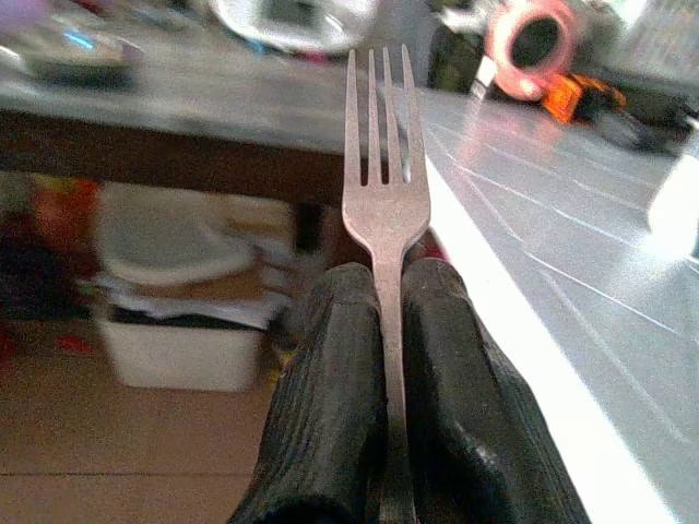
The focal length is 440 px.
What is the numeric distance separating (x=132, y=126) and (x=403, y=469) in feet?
1.411

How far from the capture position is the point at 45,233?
0.919 metres

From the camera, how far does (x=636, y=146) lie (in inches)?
23.69

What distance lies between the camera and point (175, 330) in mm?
849

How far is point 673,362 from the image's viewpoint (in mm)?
213

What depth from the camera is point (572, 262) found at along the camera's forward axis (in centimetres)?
29.0

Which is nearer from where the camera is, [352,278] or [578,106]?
[352,278]

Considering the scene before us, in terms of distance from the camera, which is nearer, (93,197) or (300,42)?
(300,42)

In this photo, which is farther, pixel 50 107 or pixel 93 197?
pixel 93 197

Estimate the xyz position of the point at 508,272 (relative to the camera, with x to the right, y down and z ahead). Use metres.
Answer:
(0.098, 0.010, 0.265)

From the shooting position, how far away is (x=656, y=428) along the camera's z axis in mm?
172

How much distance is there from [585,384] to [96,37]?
57.8 centimetres

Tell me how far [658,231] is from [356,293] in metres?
0.370

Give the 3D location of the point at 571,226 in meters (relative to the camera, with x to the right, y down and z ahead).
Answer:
(0.176, -0.024, 0.343)

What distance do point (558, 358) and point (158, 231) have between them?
2.866 feet

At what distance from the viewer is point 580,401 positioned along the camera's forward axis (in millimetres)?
185

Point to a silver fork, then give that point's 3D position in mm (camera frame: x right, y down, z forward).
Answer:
(384, 197), at (10, -16, 118)

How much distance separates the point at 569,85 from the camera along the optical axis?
0.676 m
